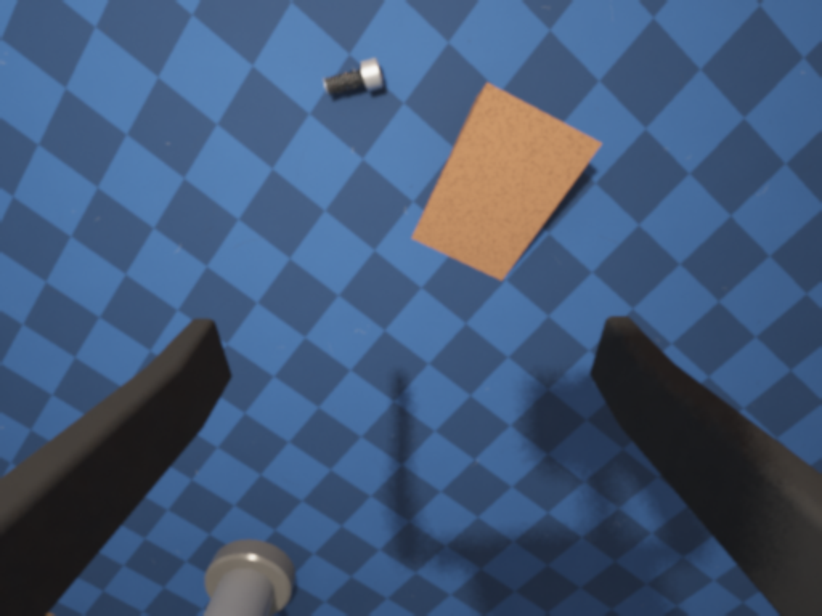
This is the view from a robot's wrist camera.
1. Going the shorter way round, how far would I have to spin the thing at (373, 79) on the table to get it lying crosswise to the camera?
13 deg
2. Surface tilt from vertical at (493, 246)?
67 deg
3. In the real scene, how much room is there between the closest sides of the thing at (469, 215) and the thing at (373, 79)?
0.06 m
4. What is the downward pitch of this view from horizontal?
72 deg
